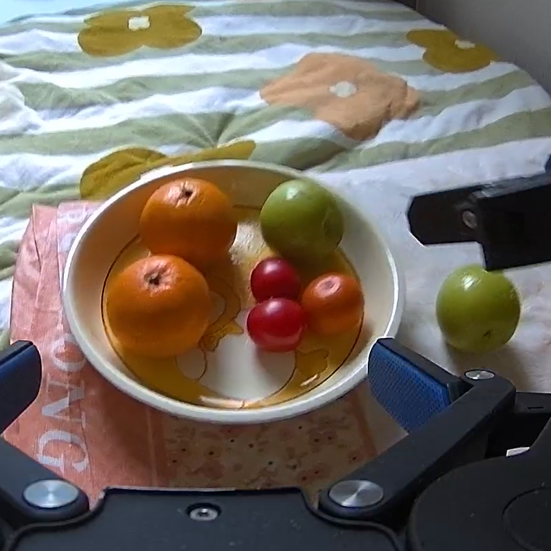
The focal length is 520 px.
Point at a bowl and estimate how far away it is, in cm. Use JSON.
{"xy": [223, 382], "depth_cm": 27.5}
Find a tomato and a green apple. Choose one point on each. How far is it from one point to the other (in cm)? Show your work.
Tomato: pixel (274, 323), depth: about 27.6 cm
Green apple: pixel (478, 304), depth: about 26.4 cm
Offset across the image: about 11.9 cm
Depth offset = 27.6 - 26.4 = 1.2 cm
Total distance = sqrt(offset across the image^2 + depth offset^2) = sqrt(11.9^2 + 1.2^2) = 12.0 cm
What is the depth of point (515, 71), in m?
0.91
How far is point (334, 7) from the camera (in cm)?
116.3
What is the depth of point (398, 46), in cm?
105.0
